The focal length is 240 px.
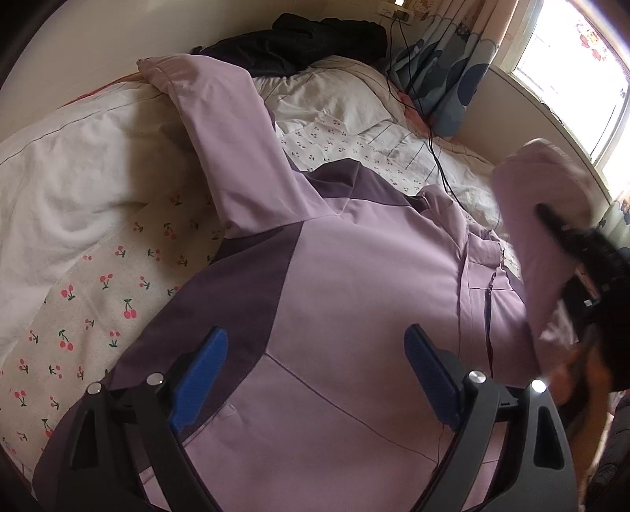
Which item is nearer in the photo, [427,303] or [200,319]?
[200,319]

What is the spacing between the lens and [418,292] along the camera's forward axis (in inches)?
9.90

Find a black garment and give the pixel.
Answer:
(315, 39)

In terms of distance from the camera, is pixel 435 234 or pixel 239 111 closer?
pixel 239 111

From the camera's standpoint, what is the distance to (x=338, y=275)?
22.2 cm

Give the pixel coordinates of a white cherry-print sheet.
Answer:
[99,299]

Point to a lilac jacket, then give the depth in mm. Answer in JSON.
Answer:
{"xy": [354, 299], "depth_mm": 215}

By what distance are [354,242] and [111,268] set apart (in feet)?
0.794

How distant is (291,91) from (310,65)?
0.160 metres

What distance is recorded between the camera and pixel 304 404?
0.153 meters

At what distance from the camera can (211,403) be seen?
0.135 m

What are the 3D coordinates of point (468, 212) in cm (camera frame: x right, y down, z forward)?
(37.9, -12.9, 50.8)

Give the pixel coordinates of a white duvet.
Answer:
[59,173]

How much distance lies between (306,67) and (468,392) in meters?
0.745

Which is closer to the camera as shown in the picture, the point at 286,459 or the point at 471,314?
the point at 286,459

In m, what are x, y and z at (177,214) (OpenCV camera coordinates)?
(-0.149, -0.053, 0.225)

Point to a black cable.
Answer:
(430,142)

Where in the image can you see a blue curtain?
(445, 67)

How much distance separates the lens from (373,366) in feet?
0.603

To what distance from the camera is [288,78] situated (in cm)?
47.8

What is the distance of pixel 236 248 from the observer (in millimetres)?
205

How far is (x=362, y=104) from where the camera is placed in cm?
52.0

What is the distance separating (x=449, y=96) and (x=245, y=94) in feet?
2.510
